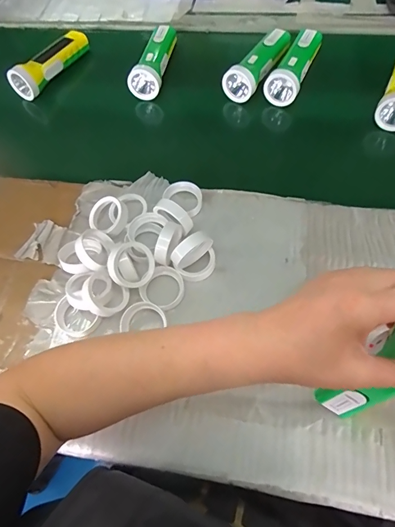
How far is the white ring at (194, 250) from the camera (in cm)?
42.7
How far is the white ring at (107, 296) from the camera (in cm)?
41.9
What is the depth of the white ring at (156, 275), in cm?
42.9
